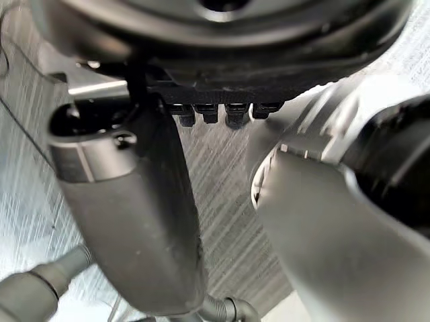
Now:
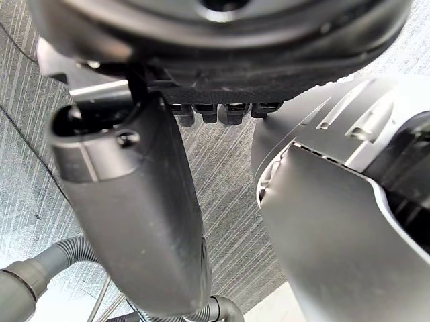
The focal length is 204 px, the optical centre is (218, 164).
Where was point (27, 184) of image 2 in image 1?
[44, 195]
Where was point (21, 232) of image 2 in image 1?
[38, 242]
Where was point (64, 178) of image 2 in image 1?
on the gripper
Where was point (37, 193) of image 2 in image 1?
[53, 204]
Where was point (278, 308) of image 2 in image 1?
[295, 312]
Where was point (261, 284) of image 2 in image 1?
[276, 288]
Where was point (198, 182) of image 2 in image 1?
[208, 187]
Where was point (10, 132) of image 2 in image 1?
[26, 146]
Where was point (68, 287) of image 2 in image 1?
[84, 296]
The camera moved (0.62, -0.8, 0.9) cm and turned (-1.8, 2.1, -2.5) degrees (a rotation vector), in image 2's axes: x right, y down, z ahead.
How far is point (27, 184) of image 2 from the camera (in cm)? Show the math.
Same point in image 1: (44, 195)
Lens distortion: small
With the camera's turn undone = (44, 195) rotated by (1.8, -2.1, 2.5) degrees = (30, 181)
Parallax in x = 30 - 27 = 3 px, too small to triangulate
Depth by eye ≈ 80.4 cm
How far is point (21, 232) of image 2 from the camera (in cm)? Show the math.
Same point in image 1: (38, 242)
Lens distortion: small
With the camera's turn undone = (38, 242) rotated by (1.8, -2.1, 2.5) degrees = (23, 229)
Parallax in y = 229 - 232 = -3 px, too small to triangulate
Depth by eye ≈ 89.2 cm
